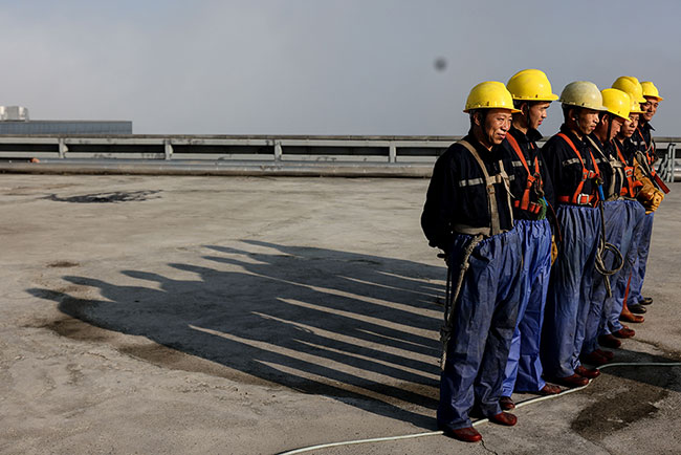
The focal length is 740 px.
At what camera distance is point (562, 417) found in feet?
15.6

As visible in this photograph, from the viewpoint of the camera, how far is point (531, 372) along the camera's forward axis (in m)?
5.18

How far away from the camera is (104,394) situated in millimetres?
5070

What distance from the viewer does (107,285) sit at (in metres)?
8.08

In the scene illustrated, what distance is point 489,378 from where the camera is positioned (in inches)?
184

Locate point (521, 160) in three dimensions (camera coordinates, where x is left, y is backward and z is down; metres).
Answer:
(-1.15, -4.73, -0.42)

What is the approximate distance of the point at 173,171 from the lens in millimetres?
20391

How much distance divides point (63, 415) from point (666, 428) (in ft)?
12.4

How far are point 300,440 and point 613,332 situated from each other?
11.1 ft

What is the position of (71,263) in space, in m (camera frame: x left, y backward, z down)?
(3.29, -9.11, 0.44)

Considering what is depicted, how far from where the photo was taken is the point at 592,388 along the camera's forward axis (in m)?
5.30

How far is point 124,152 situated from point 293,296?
14196 millimetres

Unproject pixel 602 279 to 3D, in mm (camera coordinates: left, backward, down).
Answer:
(-2051, -5816, 405)

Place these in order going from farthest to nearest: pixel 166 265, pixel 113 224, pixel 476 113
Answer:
pixel 113 224 → pixel 166 265 → pixel 476 113

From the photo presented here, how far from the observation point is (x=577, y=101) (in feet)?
18.2

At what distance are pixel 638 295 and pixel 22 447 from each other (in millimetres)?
5768

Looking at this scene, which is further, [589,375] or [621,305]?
[621,305]

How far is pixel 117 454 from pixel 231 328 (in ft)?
8.12

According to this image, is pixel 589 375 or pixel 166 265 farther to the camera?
pixel 166 265

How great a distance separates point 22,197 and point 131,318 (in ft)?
30.9

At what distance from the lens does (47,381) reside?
5320 mm

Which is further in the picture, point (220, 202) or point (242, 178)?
point (242, 178)

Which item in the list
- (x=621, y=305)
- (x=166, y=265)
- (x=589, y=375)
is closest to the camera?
(x=589, y=375)
